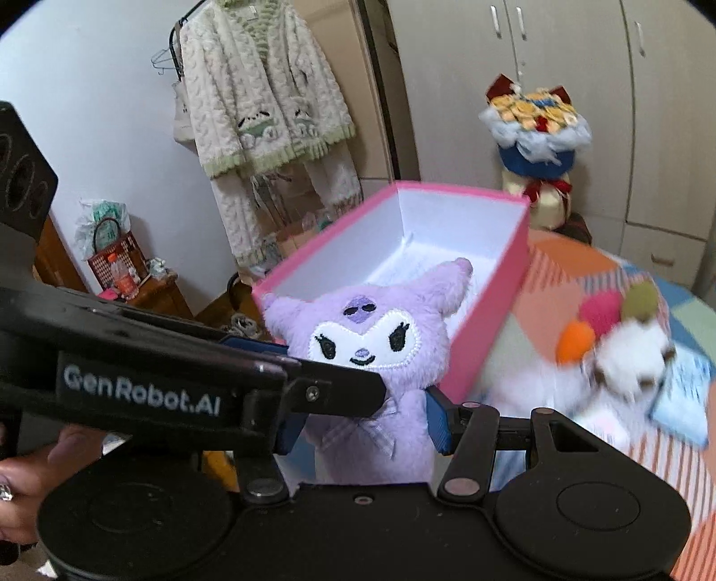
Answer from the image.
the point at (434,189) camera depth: 0.437 metres
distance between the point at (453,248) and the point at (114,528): 0.497 metres
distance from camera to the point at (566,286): 0.394 metres
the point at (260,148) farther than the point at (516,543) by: 0.849 metres
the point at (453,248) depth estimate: 0.479 metres
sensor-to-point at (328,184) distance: 1.240 metres
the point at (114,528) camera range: 0.035 metres
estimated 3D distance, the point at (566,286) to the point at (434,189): 0.228 metres
